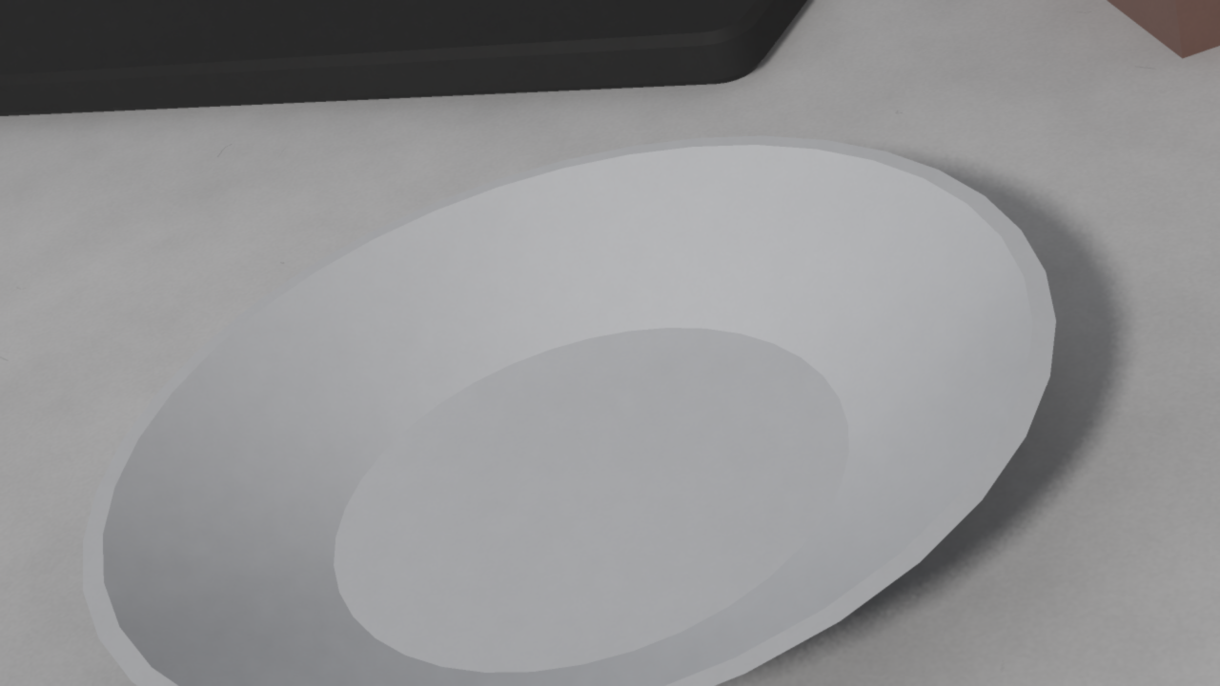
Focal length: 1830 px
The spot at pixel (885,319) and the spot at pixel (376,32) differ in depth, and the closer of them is the spot at pixel (885,319).
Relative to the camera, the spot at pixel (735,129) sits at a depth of 0.363 m.
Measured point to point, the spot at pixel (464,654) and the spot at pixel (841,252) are 0.089 m apart.
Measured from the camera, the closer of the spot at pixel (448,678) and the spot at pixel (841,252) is the spot at pixel (448,678).
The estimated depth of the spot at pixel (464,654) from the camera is 0.246 m.
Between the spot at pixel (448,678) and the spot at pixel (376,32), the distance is 0.223 m.
